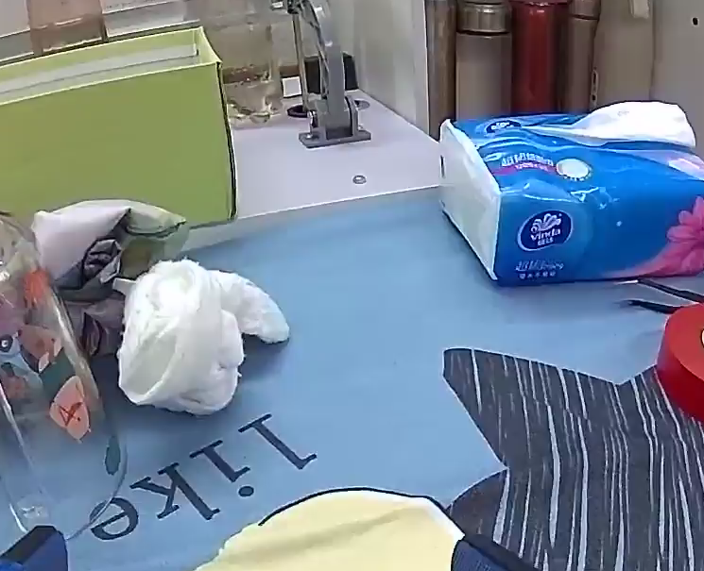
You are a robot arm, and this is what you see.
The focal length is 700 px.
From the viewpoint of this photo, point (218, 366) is 247mm away.
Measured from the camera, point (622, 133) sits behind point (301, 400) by 71mm.
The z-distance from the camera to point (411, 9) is 483mm.
